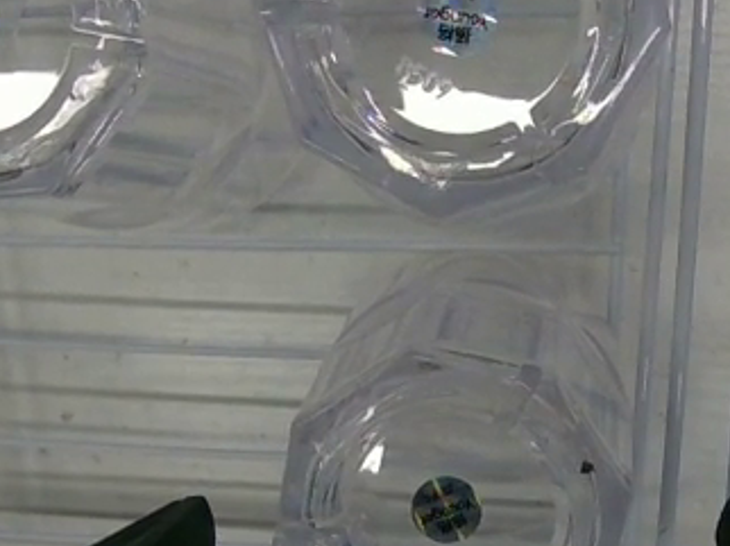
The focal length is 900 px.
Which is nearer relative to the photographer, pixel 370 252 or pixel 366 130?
pixel 366 130

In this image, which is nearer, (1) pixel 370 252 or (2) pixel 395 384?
(2) pixel 395 384

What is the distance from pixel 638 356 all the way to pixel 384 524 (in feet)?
0.406

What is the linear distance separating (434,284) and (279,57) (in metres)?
0.122

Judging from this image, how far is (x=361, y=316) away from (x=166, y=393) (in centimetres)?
6.9

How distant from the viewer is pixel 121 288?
28.6 cm

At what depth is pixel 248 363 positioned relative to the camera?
281mm

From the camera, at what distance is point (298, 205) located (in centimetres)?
27.0

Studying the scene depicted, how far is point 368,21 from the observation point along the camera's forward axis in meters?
0.151

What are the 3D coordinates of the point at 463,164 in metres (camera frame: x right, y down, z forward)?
(0.017, -0.018, 0.151)

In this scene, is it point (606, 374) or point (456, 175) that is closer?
point (456, 175)

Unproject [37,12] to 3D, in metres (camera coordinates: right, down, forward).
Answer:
(-0.054, -0.043, 0.161)

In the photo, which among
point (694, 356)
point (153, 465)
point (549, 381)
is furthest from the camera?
point (153, 465)

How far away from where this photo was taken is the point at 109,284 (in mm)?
286

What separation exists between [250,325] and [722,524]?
0.544 ft

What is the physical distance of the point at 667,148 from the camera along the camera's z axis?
0.245m

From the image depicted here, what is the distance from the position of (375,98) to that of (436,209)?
0.021 meters

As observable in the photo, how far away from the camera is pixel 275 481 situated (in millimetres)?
284

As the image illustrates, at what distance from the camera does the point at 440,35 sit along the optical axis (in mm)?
150

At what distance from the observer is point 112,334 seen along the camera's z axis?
28.9 centimetres

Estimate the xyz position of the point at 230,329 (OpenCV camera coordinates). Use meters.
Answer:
(-0.041, 0.018, 0.280)

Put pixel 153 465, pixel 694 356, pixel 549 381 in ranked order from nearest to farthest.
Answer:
pixel 549 381
pixel 694 356
pixel 153 465

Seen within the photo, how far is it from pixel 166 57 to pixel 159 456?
0.540ft
